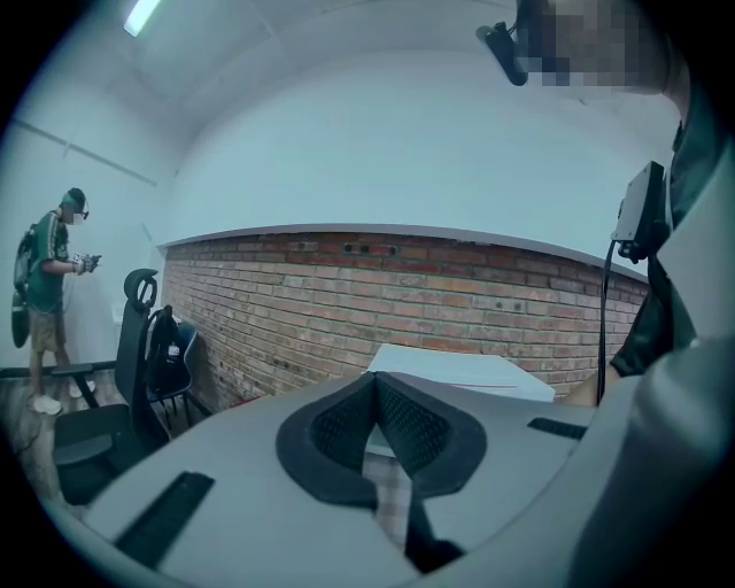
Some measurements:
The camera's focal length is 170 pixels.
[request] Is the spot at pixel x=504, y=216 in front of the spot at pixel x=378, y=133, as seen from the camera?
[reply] yes
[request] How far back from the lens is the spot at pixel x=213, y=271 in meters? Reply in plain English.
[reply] Measured from the camera, the spot at pixel x=213, y=271 is 0.973 meters away.
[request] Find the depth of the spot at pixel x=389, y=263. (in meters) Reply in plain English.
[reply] The range from the camera to the spot at pixel x=389, y=263 is 0.709 meters.
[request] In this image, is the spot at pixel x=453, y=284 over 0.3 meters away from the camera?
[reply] yes
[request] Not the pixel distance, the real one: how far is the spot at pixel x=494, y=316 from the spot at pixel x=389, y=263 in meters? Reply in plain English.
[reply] Measured in 3D, the distance from the spot at pixel x=494, y=316 to the spot at pixel x=389, y=263 is 0.477 meters.
